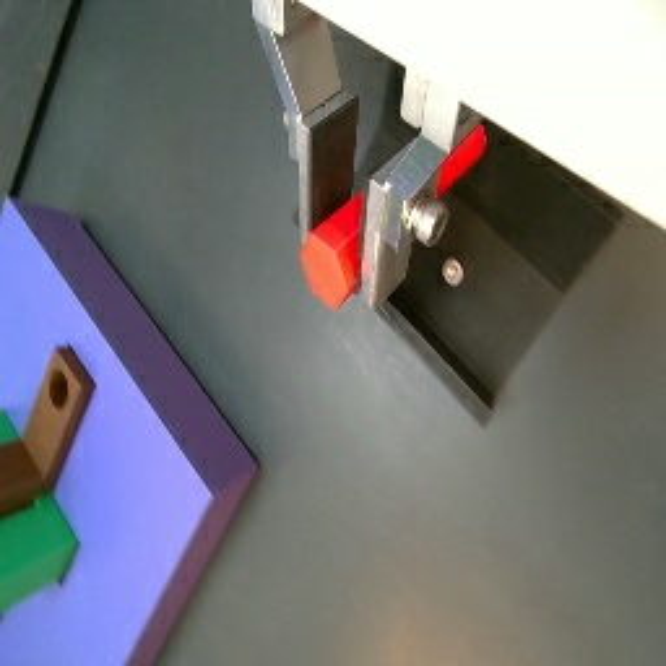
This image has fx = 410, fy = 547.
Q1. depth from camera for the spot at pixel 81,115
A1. 0.339 m.

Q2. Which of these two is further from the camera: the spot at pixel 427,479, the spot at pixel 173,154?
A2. The spot at pixel 173,154.

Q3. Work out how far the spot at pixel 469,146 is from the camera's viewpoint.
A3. 0.186 m.

